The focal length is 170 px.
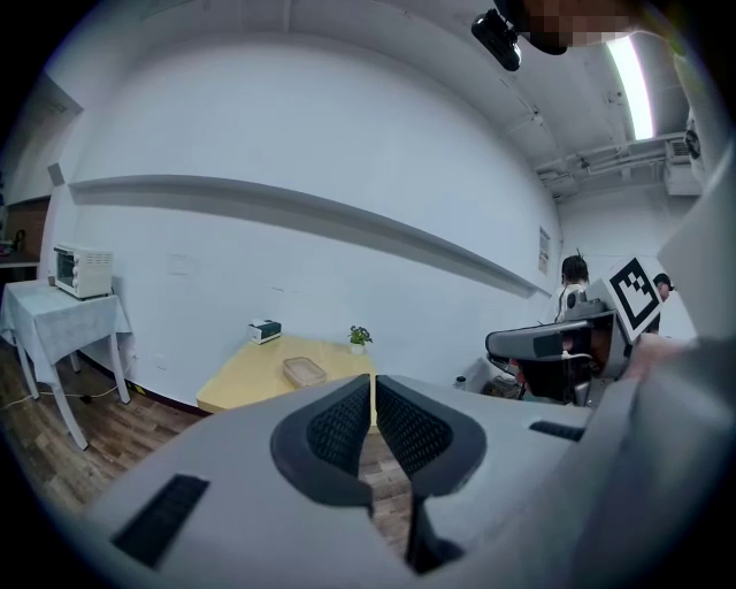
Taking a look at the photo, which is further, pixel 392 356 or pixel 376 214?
pixel 392 356

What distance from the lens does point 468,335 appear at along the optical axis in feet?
4.59

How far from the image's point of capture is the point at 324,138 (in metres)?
0.73

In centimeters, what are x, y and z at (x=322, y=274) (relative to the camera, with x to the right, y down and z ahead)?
(-27.1, -9.7, 94.9)

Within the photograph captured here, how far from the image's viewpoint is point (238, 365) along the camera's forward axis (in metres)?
0.50

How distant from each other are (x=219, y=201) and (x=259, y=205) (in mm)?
246

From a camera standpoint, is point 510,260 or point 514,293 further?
point 514,293

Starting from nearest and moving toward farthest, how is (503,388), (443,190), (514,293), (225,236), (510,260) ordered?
1. (225,236)
2. (443,190)
3. (510,260)
4. (503,388)
5. (514,293)

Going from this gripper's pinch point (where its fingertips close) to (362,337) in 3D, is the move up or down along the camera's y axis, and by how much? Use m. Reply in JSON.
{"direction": "down", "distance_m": 0.173}

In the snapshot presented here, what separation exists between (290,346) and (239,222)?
71.6 centimetres

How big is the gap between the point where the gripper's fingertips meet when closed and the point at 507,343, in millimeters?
128

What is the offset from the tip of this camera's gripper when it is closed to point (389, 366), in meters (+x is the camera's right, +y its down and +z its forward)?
(0.120, 0.467, 1.033)

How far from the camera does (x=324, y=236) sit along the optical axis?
0.93m

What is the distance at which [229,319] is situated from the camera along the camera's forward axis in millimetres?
789

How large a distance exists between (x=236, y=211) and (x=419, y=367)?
1578 mm

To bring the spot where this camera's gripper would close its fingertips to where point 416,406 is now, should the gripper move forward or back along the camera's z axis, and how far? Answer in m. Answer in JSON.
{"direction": "back", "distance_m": 0.044}

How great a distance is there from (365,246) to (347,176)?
403mm

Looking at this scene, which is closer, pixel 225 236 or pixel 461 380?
pixel 225 236

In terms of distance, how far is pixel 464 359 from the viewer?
55.58 inches

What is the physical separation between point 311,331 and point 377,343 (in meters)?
0.43

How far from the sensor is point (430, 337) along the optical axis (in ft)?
4.09

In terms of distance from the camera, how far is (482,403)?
57 mm

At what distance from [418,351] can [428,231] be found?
0.83 m

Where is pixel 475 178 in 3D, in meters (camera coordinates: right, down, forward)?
(0.822, -0.888, 1.099)

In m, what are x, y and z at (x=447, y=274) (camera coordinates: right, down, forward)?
(0.588, -0.132, 1.255)

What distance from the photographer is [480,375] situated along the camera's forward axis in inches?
60.43

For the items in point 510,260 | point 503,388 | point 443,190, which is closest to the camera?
point 443,190
